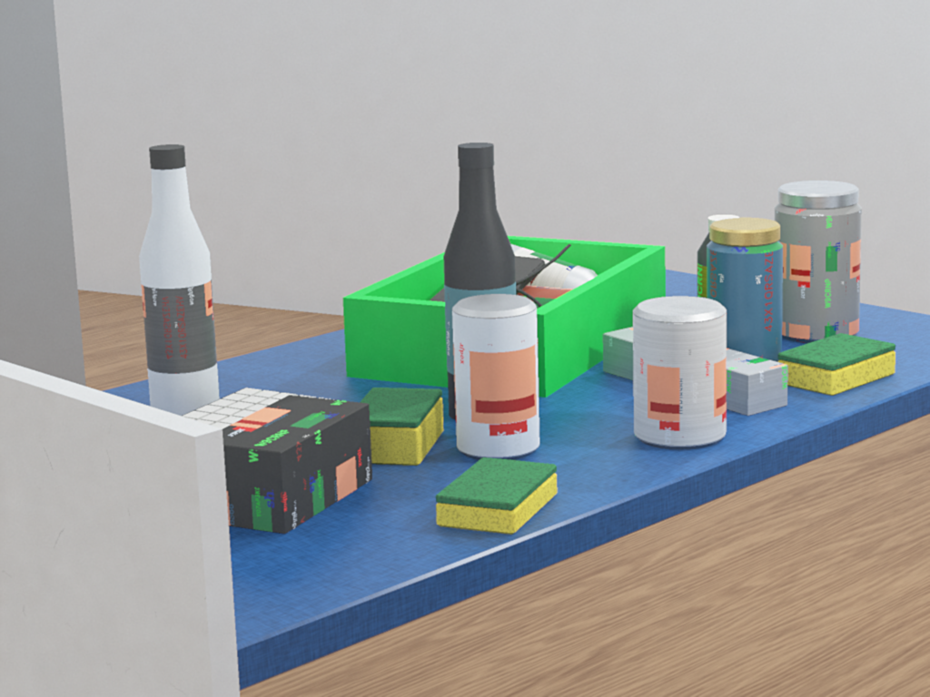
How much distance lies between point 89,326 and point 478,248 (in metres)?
3.32

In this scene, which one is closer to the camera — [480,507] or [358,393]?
[480,507]

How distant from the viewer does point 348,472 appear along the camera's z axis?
1473 millimetres

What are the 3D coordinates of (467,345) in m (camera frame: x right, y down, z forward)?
(0.002, -0.002, 1.524)

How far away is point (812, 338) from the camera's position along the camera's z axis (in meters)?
1.85

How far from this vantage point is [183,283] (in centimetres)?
165.8

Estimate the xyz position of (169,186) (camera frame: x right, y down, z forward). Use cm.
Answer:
(-24.9, -13.7, 165.0)

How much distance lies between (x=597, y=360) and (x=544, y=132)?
8.793 feet

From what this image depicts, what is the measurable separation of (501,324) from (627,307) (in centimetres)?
38.2

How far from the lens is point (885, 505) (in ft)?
11.03

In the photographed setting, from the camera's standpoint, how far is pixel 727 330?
1.72m

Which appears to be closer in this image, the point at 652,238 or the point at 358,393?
the point at 358,393

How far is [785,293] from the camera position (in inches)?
73.20

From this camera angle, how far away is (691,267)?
4.36m

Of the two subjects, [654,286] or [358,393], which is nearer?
[358,393]

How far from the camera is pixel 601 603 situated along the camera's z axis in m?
2.98

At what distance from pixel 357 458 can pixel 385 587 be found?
207 millimetres

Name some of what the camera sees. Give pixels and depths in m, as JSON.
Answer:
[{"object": "bottle", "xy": [176, 293], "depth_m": 1.658}, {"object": "box", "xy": [294, 461], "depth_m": 1.400}]
